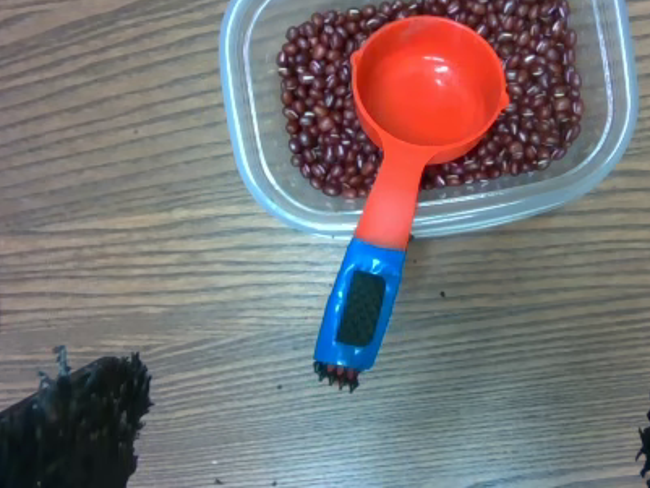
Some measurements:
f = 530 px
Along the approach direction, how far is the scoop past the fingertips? 169 millimetres
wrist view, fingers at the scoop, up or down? up
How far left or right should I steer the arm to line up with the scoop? right by 10 millimetres
